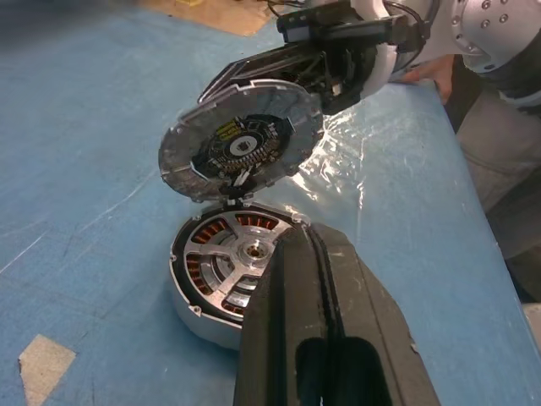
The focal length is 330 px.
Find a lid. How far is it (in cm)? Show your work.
Pixel: (248, 137)
Opposite edges: (162, 177), (318, 102)
Apparent span = √((318 − 162)² + (177 − 102)²) = 173 px
Real span ≈ 9.0 cm
Depth = focal length × real span / apparent span = 330 × 9.0 / 173 = 17.2 cm
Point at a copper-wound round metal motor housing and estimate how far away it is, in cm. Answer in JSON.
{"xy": [222, 249], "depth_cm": 18.4}
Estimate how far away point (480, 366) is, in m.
0.195
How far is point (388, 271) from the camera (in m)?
0.238
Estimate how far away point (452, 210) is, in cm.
30.5
